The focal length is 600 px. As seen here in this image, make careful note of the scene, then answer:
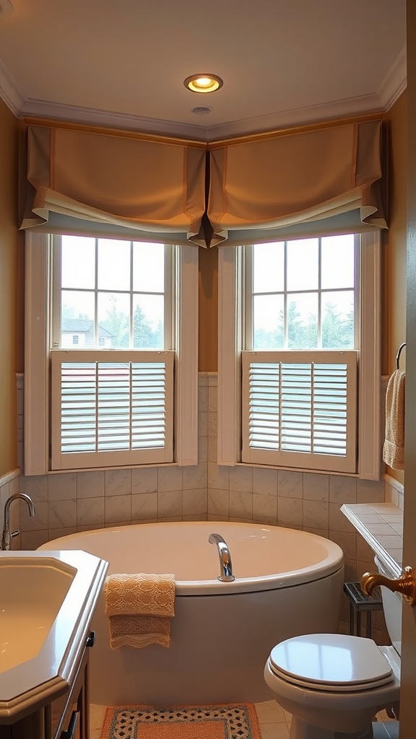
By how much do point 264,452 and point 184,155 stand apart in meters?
1.80

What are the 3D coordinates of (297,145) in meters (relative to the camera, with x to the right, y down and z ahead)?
(0.49, -1.23, 3.30)

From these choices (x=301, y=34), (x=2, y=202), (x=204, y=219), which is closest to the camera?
(x=301, y=34)

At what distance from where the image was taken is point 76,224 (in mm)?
3346

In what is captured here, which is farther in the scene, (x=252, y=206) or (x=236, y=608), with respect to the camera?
(x=252, y=206)

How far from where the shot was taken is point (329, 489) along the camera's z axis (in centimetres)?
338

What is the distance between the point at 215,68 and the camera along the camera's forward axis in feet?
9.19

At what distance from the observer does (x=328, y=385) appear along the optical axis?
132 inches

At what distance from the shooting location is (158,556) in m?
3.39

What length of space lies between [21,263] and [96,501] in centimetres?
140

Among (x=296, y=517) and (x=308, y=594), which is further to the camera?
(x=296, y=517)

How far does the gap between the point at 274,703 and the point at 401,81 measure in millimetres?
2916

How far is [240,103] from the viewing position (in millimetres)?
3174

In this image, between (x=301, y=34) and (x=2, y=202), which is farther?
(x=2, y=202)

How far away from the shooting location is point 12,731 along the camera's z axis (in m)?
1.08

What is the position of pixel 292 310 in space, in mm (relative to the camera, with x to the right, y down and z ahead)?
(505, -350, 3572)

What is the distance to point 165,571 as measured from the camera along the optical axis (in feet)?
11.0

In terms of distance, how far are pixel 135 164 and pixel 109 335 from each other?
99 centimetres

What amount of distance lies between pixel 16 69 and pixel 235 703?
3052mm

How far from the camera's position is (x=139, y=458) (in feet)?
11.6

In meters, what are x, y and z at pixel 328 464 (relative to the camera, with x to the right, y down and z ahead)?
(0.67, 0.53, 3.35)

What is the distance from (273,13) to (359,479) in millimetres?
2285

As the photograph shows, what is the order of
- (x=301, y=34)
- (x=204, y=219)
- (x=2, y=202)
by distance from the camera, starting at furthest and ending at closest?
(x=204, y=219) → (x=2, y=202) → (x=301, y=34)
